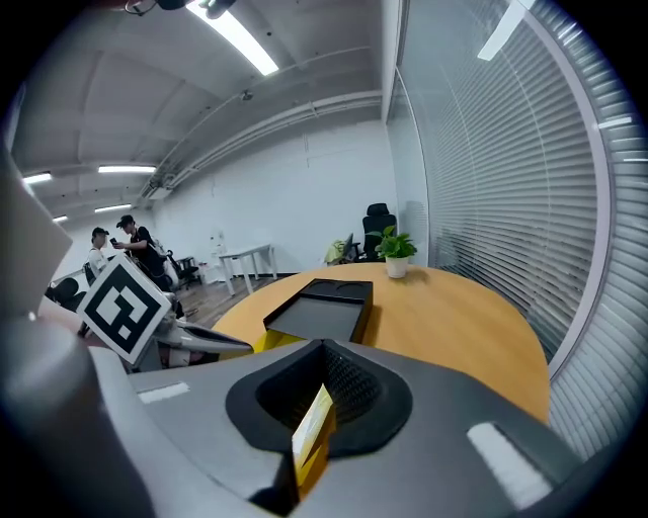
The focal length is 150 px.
> Estimate how far from the lens point x=341, y=211 is. Measure in metres. A rough figure will do. Tell me briefly.
Looking through the camera, point x=341, y=211 is about 2.5 m away.
> Give me the range from the camera to point x=452, y=201. Measure in metres. A rough figure will do. Tell me briefly.
The z-distance from the camera to point x=452, y=201 is 0.7 m.
> Depth of point x=301, y=326 from the viewer? Measure in metres. A rough figure will do. Tell me briefly.
Relative to the camera, point x=301, y=326 sits at a depth of 0.3 m.
> Compared with point x=365, y=178, is point x=308, y=230 farther from the camera? Return a boolean.
True
